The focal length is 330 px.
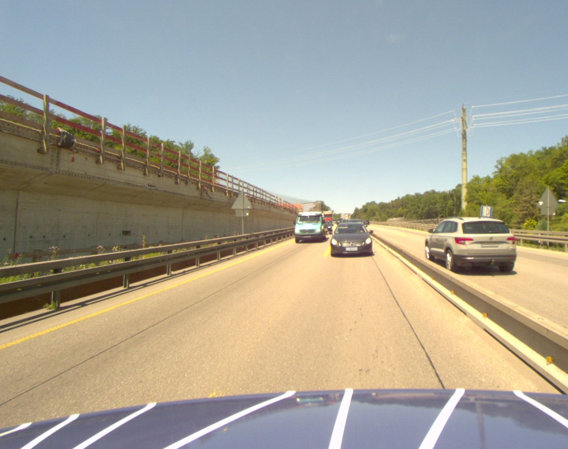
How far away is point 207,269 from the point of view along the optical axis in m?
13.4

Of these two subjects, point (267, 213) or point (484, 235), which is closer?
point (484, 235)

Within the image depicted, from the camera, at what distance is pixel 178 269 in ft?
44.4

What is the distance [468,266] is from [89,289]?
8.35 m

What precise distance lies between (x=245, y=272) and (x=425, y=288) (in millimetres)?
6457

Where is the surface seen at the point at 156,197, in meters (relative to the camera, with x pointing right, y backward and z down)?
(-5.81, -17.48, -1.28)

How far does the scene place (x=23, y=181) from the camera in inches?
443

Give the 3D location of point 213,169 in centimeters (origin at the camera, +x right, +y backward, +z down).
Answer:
(-426, -2297, -361)

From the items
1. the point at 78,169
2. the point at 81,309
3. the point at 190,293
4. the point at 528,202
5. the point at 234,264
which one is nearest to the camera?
the point at 81,309

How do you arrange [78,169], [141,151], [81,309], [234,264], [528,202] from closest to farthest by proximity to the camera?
[81,309]
[78,169]
[234,264]
[141,151]
[528,202]

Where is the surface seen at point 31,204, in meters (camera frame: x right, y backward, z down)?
(-7.71, -12.33, -0.61)

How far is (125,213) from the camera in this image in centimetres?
1658

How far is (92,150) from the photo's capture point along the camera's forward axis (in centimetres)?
1317

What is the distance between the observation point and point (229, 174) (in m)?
25.7

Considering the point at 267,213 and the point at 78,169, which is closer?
the point at 78,169

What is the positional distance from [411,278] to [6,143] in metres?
11.5

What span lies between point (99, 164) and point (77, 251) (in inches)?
134

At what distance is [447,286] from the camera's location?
565 cm

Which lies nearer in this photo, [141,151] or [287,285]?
[287,285]

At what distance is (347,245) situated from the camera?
13.5 m

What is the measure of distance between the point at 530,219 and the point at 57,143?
62.0 m

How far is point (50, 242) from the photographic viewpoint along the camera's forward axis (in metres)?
13.0

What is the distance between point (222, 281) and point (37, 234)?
6599mm
